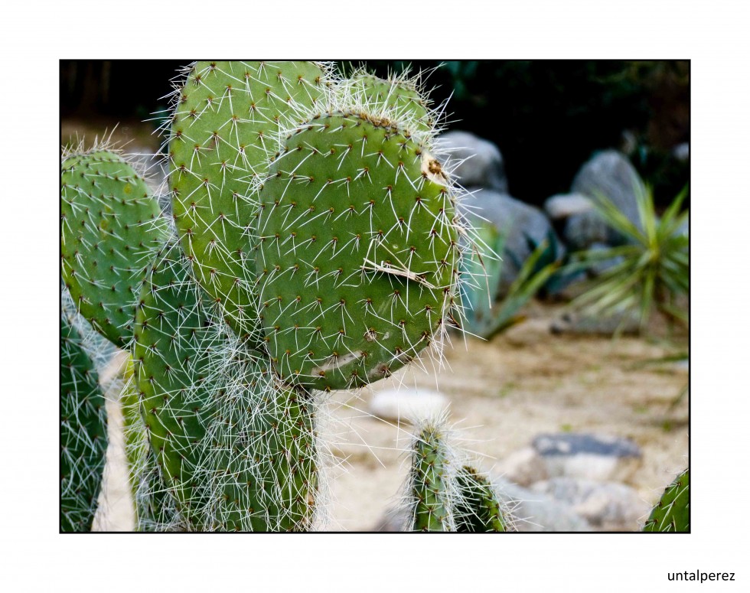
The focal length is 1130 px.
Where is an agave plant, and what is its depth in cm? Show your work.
Location: (640, 262)
Edges: (618, 314), (686, 186)
Apparent span = √((686 − 618)² + (314 − 186)²) = 145 px
Actual span ≈ 44.9 cm
Distance = focal length × actual span / apparent span = 1130 × 44.9 / 145 = 349.9 cm
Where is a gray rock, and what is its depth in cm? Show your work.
Location: (597, 502)
Edges: (536, 483), (644, 514)
Apparent span = √((644 − 536)² + (514 − 483)²) = 112 px
Actual span ≈ 23.4 cm
Distance = focal length × actual span / apparent span = 1130 × 23.4 / 112 = 236.1 cm
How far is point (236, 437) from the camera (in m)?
1.46
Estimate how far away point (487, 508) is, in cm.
149.7
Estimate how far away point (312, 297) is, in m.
1.37
